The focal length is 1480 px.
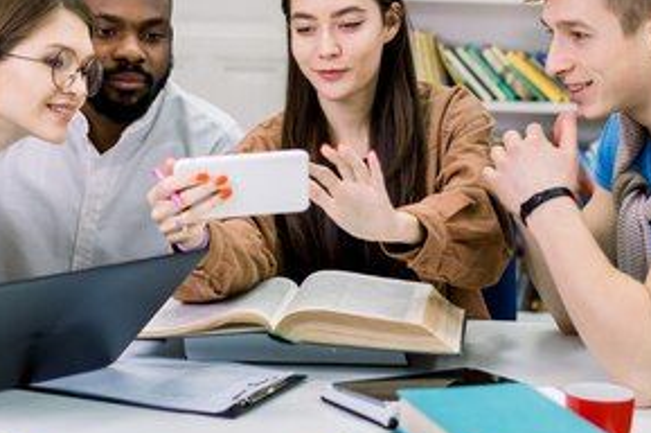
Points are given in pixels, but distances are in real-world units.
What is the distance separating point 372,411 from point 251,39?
3550 millimetres

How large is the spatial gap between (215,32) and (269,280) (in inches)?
120

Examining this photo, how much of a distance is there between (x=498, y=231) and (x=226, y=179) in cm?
50

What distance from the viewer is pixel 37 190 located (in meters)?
2.63

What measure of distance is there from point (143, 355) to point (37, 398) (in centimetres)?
26

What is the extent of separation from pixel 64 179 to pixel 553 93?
2.50m

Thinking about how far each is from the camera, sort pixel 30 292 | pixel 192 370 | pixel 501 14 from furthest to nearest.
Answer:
pixel 501 14 > pixel 192 370 > pixel 30 292

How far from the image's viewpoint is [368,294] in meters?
1.94

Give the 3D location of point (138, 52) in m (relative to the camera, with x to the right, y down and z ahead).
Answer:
(-0.34, -0.30, 2.65)

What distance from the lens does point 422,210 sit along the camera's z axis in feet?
6.91

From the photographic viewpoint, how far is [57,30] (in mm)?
2096

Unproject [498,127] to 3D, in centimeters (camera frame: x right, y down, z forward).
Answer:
(58, -30, 500)

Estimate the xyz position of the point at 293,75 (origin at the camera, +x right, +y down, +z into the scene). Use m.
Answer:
(-0.05, -0.23, 2.41)

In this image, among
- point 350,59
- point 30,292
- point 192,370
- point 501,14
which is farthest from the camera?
point 501,14

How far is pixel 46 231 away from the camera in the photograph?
262 cm

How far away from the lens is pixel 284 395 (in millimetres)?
1737

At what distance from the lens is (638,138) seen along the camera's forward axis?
6.72 feet

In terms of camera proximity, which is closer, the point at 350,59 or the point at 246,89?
the point at 350,59

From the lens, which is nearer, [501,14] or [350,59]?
[350,59]

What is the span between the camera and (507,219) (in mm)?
2274

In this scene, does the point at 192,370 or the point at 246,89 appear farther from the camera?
the point at 246,89

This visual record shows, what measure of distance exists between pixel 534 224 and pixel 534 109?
304 cm

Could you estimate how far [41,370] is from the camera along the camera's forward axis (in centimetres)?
172
